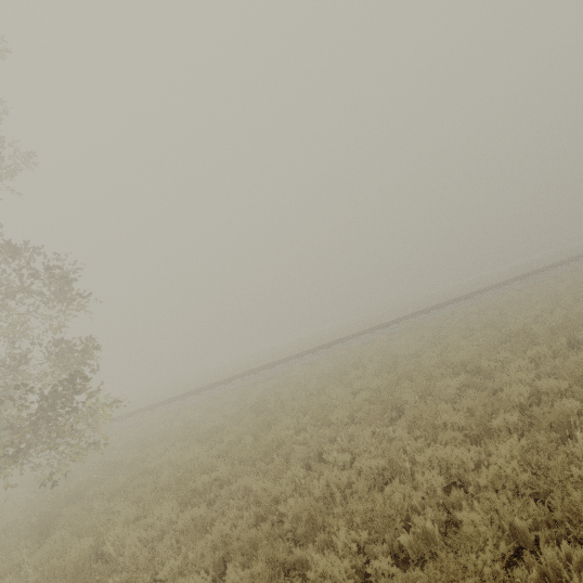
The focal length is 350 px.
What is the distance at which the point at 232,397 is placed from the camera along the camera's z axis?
18.9 m

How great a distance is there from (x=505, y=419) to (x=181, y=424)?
46.8 feet

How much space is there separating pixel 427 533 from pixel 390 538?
505 mm

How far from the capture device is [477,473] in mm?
5210

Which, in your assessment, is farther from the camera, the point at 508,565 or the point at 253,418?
the point at 253,418

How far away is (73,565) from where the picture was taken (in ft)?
20.5

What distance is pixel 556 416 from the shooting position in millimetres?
5400

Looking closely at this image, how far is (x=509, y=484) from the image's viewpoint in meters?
4.48

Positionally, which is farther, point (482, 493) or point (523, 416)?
point (523, 416)

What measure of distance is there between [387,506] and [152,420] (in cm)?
1801

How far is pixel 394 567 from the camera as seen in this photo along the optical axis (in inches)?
153

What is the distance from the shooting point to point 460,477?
545cm

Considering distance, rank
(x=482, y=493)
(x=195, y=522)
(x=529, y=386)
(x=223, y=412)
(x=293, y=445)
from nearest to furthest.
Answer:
(x=482, y=493)
(x=195, y=522)
(x=529, y=386)
(x=293, y=445)
(x=223, y=412)

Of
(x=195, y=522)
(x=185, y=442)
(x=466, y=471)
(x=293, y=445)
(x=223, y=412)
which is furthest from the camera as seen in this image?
(x=223, y=412)

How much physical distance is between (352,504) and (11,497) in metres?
15.4

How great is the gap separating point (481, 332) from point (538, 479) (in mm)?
10996

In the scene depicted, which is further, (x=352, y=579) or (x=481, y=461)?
(x=481, y=461)

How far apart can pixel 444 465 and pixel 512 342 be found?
720 centimetres

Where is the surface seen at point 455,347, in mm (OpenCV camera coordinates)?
(5975, 2094, 12294)

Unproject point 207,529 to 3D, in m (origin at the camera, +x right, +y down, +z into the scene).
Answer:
(-1.54, 4.41, 6.19)

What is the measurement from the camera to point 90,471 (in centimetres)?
1400

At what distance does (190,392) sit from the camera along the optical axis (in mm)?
25771
